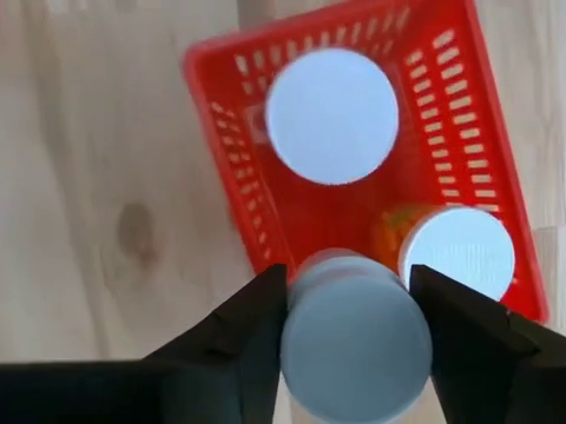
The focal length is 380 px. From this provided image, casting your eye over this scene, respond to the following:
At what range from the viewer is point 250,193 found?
0.163 m

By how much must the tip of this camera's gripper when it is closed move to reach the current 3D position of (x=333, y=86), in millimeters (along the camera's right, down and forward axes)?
(-4, -61, 20)

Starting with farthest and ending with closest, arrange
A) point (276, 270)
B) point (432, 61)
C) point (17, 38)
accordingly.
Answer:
point (17, 38) > point (432, 61) > point (276, 270)

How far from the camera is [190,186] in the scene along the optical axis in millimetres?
202

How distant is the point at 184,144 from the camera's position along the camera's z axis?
0.654 feet

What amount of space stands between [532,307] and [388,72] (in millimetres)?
132

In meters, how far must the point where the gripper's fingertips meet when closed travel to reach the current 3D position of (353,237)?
0.100

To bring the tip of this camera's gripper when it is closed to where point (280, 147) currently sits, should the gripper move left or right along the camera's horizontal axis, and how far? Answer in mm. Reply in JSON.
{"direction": "left", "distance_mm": 21}

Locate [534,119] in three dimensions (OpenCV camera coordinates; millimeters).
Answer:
(144, -53, 205)

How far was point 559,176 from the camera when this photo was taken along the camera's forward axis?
21.0cm

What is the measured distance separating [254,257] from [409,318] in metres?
0.079

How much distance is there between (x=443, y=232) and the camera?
5.46 inches

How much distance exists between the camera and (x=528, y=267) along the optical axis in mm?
154

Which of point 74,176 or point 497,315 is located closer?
point 497,315

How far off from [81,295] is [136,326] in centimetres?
3.2

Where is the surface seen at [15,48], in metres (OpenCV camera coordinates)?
(-0.125, -0.077, 0.191)

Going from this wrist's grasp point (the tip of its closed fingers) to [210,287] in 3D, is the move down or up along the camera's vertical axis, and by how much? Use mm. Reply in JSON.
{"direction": "down", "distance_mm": 22}

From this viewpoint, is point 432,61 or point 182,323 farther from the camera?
point 182,323

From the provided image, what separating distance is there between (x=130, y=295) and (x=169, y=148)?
79mm

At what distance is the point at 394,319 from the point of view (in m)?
0.079

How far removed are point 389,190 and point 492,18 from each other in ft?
0.362

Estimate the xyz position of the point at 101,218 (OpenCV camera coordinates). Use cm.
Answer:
(-9.1, 0.3, 20.2)

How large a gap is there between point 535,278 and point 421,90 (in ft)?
0.340

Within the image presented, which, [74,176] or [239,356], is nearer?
[239,356]

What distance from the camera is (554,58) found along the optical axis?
0.202m

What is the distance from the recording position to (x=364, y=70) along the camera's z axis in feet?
0.424

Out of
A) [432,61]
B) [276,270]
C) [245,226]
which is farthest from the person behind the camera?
[432,61]
